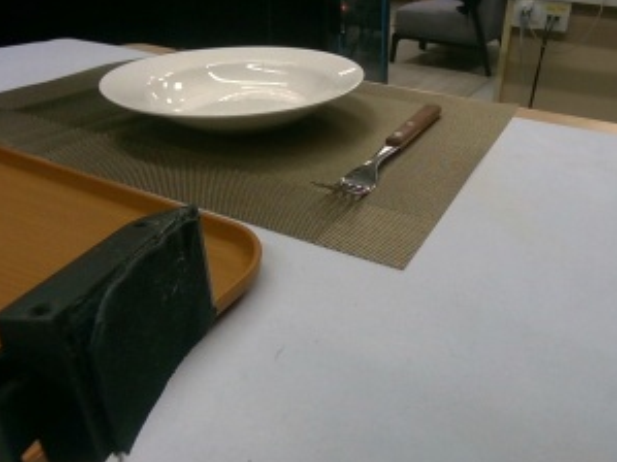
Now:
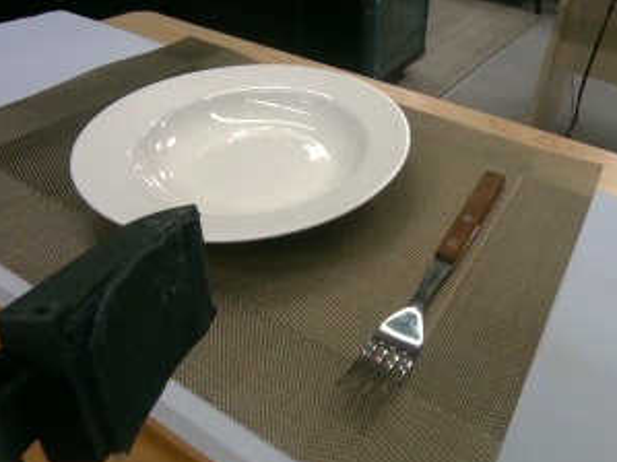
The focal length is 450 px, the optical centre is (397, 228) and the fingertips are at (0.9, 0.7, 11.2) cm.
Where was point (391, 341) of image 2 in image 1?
[353, 181]
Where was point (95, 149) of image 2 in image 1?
[116, 84]
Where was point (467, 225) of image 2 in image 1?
[410, 127]
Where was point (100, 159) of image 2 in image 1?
[122, 87]
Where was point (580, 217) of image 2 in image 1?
[500, 128]
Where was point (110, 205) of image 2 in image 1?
[134, 104]
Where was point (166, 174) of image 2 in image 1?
[176, 99]
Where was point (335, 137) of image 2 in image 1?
[308, 87]
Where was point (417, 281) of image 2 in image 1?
[372, 154]
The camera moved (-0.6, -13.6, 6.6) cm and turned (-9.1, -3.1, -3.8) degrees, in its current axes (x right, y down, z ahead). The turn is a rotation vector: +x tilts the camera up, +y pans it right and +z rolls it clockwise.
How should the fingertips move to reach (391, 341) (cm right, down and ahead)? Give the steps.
Match in image 1: (353, 181)
Lens distortion: small
With the camera's turn undone = (353, 181) rotated by (9.1, 3.1, 3.8) degrees = (382, 105)
Disparity in y = 105 − 341 = -236 px
Pixels from centre = 105 − 228 = -123 px
Depth = (focal length × move down − pixels from centre × move ahead) ÷ disparity = (450 × (-13.6) − (-123) × 6.6) ÷ (-236) = (-6120 − (-811.8)) ÷ (-236) = -5308.2 ÷ (-236) = 22.5 cm
Right of the camera = (x − centre x) × depth ÷ focal length = (391 − 397) × 22.5 ÷ 450 = -0.3 cm
Down from the camera = (y − centre y) × depth ÷ focal length = (341 − 228) × 22.5 ÷ 450 = 5.7 cm
Offset = (right, down, depth) − fingertips = (-0.3, 5.7, 22.5) − (0.9, 0.7, 11.2) = (-1.2, 5.0, 11.3) cm
Is that point where the fingertips would close? no
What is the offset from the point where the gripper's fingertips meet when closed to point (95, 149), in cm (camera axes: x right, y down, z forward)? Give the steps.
Match in image 1: (116, 84)
Lens distortion: small
With the camera's turn undone = (116, 84) rotated by (9.1, 3.1, 3.8) degrees = (144, -12)
Disparity in y = -12 − 149 = -161 px
Pixels from centre = -12 − 228 = -240 px
Depth = (focal length × move down − pixels from centre × move ahead) ÷ disparity = (450 × (-13.6) − (-240) × 6.6) ÷ (-161) = (-6120 − (-1584)) ÷ (-161) = -4536 ÷ (-161) = 28.2 cm
Right of the camera ≈ -19.1 cm
Down from the camera ≈ -5.0 cm
Offset = (right, down, depth) − fingertips = (-19.1, -5.0, 28.2) − (0.9, 0.7, 11.2) = (-20.0, -5.7, 17.0) cm
Is that point where the fingertips would close? no
